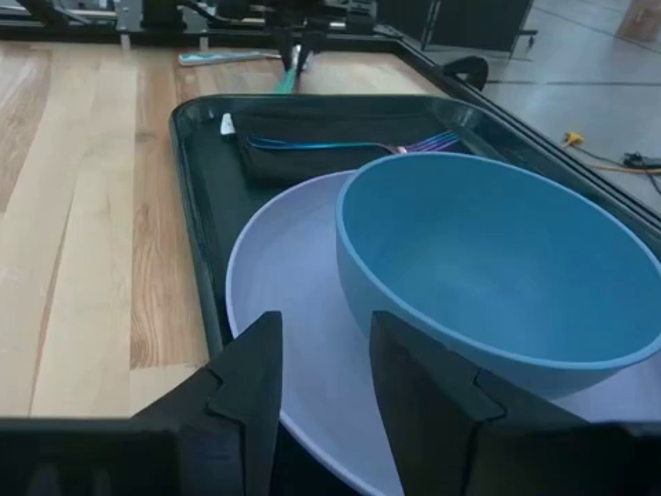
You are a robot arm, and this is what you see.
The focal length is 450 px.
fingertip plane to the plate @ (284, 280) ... 16.0cm
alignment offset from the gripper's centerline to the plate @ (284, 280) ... left: 1.1cm and down: 6.0cm
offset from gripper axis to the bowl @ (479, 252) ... right: 11.4cm and down: 4.6cm
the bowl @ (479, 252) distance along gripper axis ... 17.0cm
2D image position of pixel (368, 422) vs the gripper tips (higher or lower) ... lower
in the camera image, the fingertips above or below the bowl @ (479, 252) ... below
